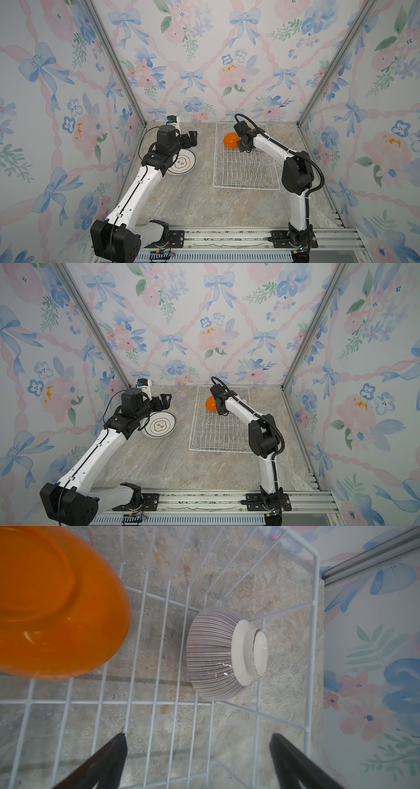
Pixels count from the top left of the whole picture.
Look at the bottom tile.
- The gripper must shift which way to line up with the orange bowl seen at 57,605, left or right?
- left
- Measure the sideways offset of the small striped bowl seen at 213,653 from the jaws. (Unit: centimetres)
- right 1.6 cm
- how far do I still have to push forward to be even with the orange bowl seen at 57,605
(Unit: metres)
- approx. 0.032 m
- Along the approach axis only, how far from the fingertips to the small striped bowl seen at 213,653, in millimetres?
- approx. 67 mm
